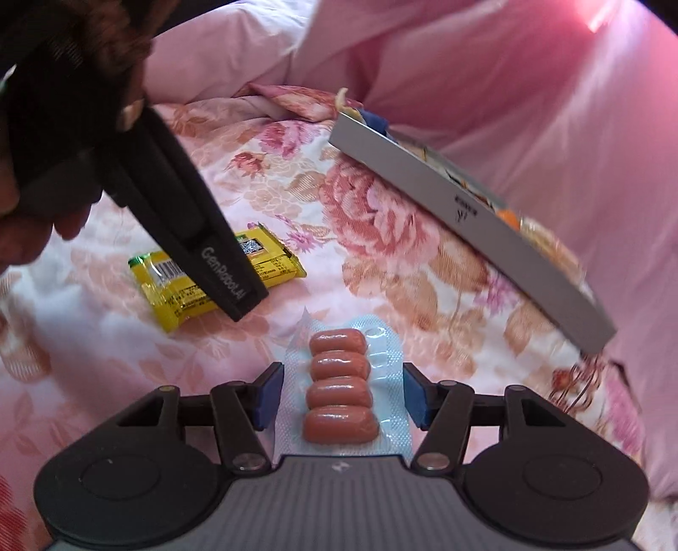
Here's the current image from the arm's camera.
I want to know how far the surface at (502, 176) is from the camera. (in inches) About 17.5 inches.
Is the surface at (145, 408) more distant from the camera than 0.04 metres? Yes.
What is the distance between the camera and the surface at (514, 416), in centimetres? About 7.1 centimetres from the camera.
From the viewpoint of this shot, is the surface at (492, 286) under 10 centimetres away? No.
